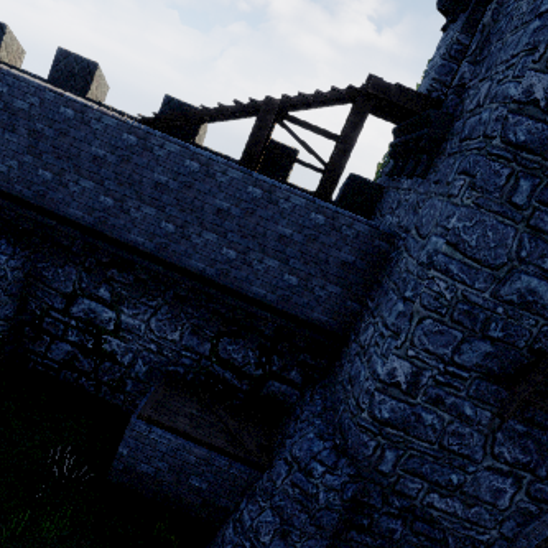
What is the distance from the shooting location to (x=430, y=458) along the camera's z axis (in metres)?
9.19

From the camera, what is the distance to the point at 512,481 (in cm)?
920

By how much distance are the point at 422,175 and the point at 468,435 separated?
516 centimetres

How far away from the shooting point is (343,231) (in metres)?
11.6

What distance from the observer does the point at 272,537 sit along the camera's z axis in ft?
29.6

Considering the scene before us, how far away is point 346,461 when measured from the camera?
931cm

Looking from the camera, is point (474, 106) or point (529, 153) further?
point (474, 106)

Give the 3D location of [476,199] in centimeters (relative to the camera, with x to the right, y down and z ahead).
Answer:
(320, -120, 839)

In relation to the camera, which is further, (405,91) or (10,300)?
(10,300)

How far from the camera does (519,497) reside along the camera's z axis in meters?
9.25

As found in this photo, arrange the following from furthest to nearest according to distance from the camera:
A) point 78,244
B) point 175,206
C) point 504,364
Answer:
point 78,244, point 175,206, point 504,364

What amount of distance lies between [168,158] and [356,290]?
5.10m

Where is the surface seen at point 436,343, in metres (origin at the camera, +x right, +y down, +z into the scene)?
(2.66, 1.10, 8.80)

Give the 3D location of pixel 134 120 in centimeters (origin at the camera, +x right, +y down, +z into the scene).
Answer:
(-333, -367, 1221)

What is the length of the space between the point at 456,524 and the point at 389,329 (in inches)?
138

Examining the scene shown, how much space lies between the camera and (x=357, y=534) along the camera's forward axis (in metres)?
9.31

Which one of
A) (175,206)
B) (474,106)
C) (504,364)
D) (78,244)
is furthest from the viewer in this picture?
(78,244)

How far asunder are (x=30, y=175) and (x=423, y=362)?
9264mm

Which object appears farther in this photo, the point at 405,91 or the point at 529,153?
the point at 405,91

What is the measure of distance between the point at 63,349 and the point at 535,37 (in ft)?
38.9

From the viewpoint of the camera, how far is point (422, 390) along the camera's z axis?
29.4ft

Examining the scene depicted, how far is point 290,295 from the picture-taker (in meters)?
11.9

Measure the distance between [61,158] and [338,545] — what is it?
9577 mm
